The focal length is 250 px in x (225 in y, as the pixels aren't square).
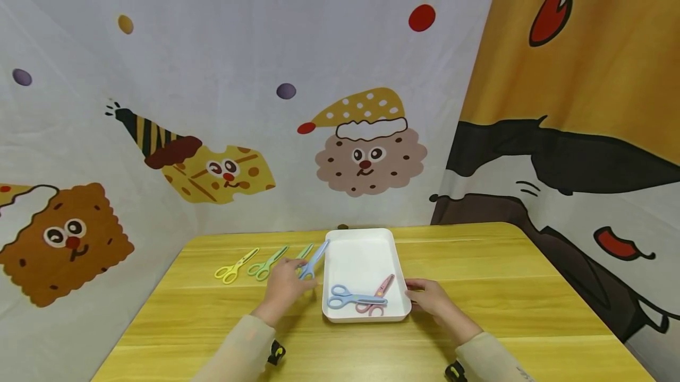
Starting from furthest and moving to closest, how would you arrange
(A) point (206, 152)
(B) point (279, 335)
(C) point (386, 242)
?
(C) point (386, 242), (A) point (206, 152), (B) point (279, 335)

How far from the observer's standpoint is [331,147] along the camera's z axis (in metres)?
0.57

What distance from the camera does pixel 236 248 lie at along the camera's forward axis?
728 mm

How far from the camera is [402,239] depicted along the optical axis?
0.75 meters

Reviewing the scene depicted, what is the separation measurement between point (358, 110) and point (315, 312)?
49.4 cm

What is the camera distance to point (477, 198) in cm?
71.7

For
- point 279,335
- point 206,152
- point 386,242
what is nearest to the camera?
point 279,335

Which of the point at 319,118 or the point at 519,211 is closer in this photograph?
the point at 319,118

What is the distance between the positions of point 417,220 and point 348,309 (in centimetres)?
36.6

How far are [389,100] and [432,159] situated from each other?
0.655ft

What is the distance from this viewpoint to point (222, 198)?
68.4 cm

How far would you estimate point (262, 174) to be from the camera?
2.044 ft

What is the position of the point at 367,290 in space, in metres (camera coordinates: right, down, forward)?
(0.070, 0.257, 0.582)

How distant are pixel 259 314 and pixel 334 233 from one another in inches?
12.99

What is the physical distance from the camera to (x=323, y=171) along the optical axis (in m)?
0.62

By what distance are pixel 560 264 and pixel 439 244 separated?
29.5cm

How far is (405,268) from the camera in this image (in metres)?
0.65

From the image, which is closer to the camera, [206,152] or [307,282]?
[307,282]

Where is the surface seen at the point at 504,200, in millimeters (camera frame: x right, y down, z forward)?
(488, 28, 727)

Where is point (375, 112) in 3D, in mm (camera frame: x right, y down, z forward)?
(79, -182, 521)

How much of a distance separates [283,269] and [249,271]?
195 mm

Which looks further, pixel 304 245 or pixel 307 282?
pixel 304 245

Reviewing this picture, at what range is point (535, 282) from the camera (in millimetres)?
595
